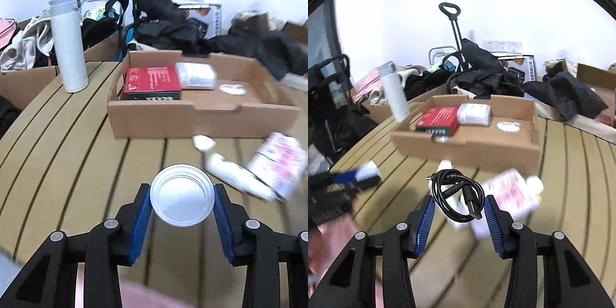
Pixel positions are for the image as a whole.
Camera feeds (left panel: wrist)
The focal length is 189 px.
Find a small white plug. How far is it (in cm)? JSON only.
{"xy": [203, 142], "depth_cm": 28.7}
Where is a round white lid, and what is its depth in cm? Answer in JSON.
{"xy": [181, 204], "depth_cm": 10.3}
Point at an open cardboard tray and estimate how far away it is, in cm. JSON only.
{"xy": [201, 124], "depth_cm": 28.1}
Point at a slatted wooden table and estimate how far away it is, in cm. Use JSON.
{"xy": [60, 160], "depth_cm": 24.7}
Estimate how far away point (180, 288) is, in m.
0.153
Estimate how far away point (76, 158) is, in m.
0.254
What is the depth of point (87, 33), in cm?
51.7
